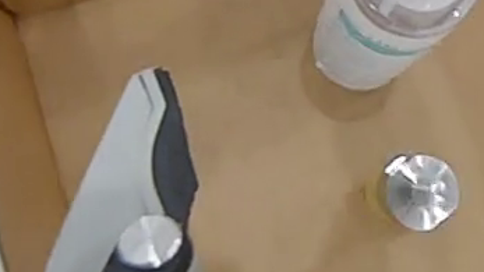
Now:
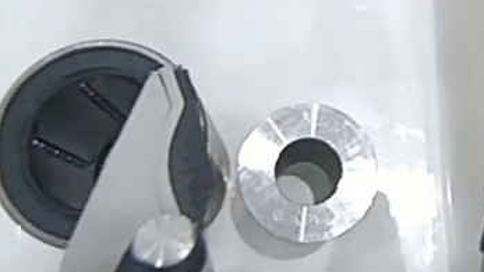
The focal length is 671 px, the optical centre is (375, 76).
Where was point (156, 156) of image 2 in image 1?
moved
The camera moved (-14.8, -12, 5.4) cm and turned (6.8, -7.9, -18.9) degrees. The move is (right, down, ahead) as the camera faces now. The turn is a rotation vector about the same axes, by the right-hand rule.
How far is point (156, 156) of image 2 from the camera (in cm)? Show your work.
Same point in image 1: it moved, so can't triangulate
Depth by eye: about 10.3 cm
